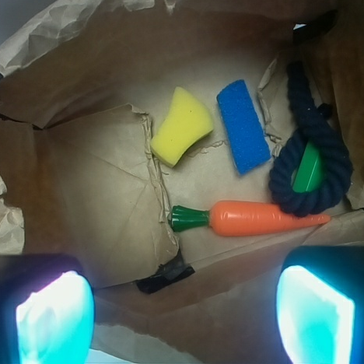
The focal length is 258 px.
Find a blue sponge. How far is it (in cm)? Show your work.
Position in the image: (243, 127)
Opposite edges: (228, 86), (255, 168)
Size in pixels = √((255 - 228)² + (168 - 86)²) = 86 px
Actual size ≈ 6.9 cm
Depth = focal length · actual size / size in pixels = 258 · 6.9 / 86 = 20.7 cm
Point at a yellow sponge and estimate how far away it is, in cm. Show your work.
Position in the image: (182, 127)
Opposite edges: (167, 165), (197, 100)
Size in pixels = √((197 - 167)² + (165 - 100)²) = 72 px
Actual size ≈ 5.6 cm
Depth = focal length · actual size / size in pixels = 258 · 5.6 / 72 = 20.1 cm
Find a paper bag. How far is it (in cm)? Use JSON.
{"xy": [86, 186], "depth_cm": 22.9}
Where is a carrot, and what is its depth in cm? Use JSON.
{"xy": [250, 218], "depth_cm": 20.2}
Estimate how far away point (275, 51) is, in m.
0.209
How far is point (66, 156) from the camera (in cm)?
23.0
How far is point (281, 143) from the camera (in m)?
0.216
